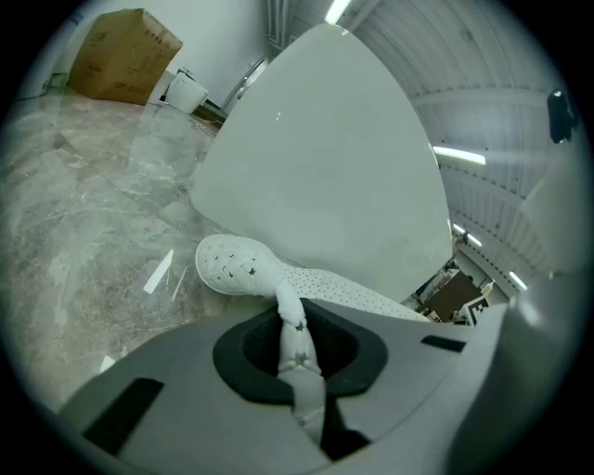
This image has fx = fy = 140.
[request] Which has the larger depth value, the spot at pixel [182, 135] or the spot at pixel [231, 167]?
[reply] I'd go with the spot at pixel [182, 135].
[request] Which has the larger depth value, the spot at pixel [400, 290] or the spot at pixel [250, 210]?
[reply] I'd go with the spot at pixel [400, 290].
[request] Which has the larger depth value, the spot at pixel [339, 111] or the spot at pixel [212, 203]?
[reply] I'd go with the spot at pixel [212, 203].
